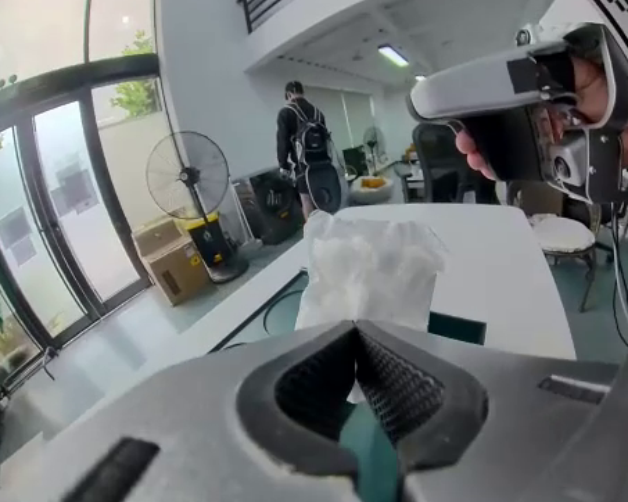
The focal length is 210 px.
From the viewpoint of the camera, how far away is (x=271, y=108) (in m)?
2.980

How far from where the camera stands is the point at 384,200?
3.792 metres

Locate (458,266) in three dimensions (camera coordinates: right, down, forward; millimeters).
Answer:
(262, 37, 332)

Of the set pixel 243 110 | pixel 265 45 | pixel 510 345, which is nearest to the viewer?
pixel 510 345

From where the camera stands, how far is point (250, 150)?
9.543 ft

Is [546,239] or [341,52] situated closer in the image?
[546,239]

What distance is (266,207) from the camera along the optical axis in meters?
2.422

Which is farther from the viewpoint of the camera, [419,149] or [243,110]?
[243,110]

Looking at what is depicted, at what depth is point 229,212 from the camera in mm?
2703

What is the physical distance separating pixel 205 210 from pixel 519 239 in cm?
248.2

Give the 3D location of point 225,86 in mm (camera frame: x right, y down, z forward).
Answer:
(-1355, -2226, 2360)

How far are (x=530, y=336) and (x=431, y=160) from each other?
2.885 feet

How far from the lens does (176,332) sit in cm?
166.0

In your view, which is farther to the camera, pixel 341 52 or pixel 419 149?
pixel 341 52

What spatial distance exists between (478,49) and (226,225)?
5.888 metres

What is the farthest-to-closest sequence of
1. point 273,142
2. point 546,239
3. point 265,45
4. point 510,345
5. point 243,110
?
point 273,142, point 243,110, point 265,45, point 546,239, point 510,345

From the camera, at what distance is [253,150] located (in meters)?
2.944

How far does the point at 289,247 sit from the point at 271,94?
256.1 cm

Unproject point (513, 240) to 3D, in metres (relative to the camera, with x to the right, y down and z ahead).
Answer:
(0.410, -0.006, 0.317)

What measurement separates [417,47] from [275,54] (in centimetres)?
284.3

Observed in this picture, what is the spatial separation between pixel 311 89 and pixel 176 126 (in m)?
2.977

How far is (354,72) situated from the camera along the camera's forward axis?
159.60 inches

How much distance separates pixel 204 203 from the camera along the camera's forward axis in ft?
7.001
